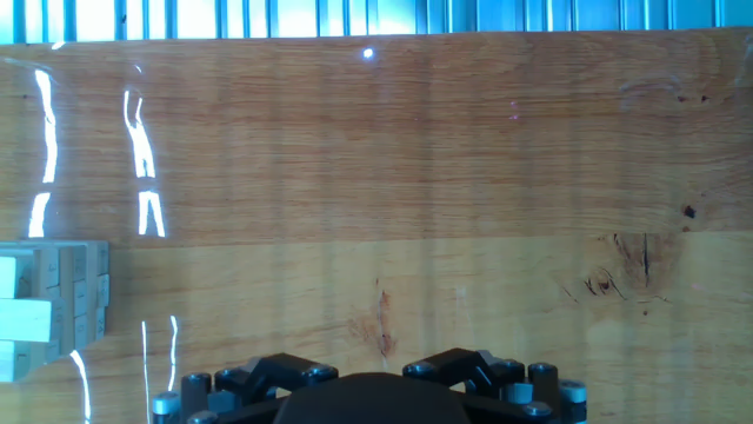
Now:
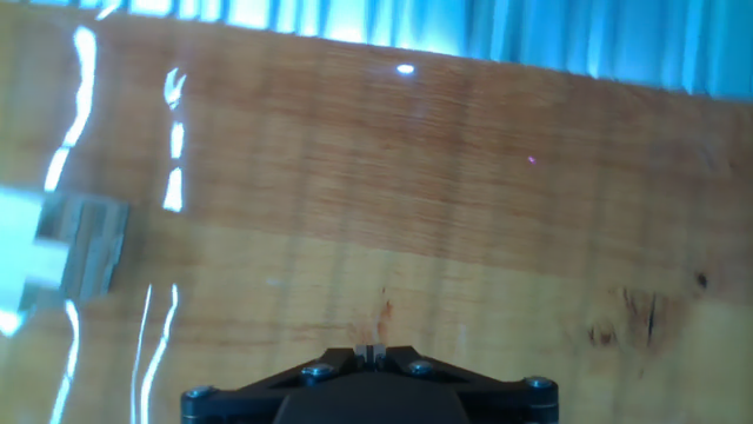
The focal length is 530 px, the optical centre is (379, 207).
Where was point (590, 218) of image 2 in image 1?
[569, 173]
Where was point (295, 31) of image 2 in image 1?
[246, 35]
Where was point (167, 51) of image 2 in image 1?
[120, 76]
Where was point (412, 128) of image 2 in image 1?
[378, 115]
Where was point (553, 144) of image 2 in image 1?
[521, 105]
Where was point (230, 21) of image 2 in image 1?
[179, 36]
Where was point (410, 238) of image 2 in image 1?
[395, 225]
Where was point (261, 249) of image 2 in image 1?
[249, 262]
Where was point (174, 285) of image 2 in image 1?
[171, 315]
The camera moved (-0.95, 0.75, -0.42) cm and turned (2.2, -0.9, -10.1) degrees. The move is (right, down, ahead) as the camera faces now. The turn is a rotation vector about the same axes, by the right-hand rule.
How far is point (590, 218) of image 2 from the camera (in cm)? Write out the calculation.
Same point in image 1: (569, 173)
Lens distortion: small
With the camera's turn undone = (569, 173) rotated by (-2.2, 0.9, 10.1) degrees = (580, 228)
Disparity in x = 580 - 590 = -10 px
Pixels from centre = 580 - 379 = 201 px
Depth = (focal length * move right - pixels from centre * move ahead) / disparity = (530 * (-0.95) - 201 * (-0.42)) / (-10) = (-503.5 - (-84.42)) / (-10) = -419.08 / (-10) = 41.9 cm
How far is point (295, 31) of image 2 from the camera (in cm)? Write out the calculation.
Same point in image 1: (246, 35)
Lens distortion: small
With the camera's turn undone = (246, 35) rotated by (-2.2, 0.9, 10.1) degrees = (286, 38)
Disparity in x = 286 - 295 = -9 px, too small to triangulate
Depth by eye ≈ 42.9 cm
